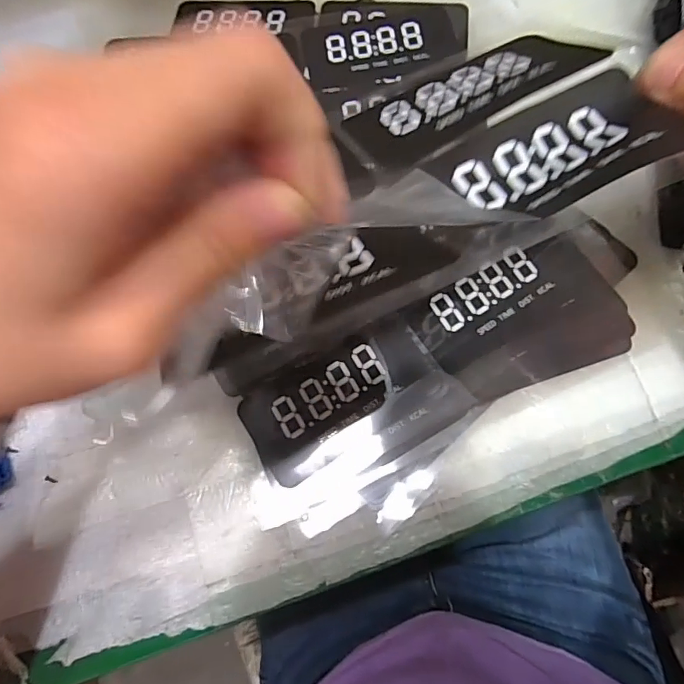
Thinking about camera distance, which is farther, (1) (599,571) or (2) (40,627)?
(1) (599,571)

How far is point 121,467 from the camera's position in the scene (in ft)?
0.874

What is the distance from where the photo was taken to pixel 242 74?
0.088 meters

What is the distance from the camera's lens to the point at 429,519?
0.269 metres

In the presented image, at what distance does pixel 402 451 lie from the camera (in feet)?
0.899

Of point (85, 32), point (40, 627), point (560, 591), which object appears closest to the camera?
point (40, 627)

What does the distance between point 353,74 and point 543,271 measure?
19.5 cm

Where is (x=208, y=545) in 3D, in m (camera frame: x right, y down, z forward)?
(-0.074, 0.112, 0.258)

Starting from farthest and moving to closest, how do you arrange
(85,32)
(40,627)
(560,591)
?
(560,591), (85,32), (40,627)

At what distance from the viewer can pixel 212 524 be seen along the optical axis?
26.1 cm

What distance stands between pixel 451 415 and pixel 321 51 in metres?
0.278

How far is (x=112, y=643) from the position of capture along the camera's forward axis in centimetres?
24.6

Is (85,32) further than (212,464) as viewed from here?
Yes

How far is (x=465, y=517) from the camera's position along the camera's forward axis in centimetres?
27.1

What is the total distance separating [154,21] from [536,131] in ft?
1.072

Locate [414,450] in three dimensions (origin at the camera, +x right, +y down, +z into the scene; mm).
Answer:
(40, 62, 274)

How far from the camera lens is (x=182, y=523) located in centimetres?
26.0

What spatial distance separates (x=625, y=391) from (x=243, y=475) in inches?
8.89

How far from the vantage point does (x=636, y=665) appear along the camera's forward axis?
409 millimetres

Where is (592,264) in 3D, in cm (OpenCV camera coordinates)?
(15.4, -4.8, 30.7)

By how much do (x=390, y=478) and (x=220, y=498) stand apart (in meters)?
0.097

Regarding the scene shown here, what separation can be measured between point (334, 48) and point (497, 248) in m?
0.195

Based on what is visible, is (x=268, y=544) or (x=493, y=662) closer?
(x=268, y=544)
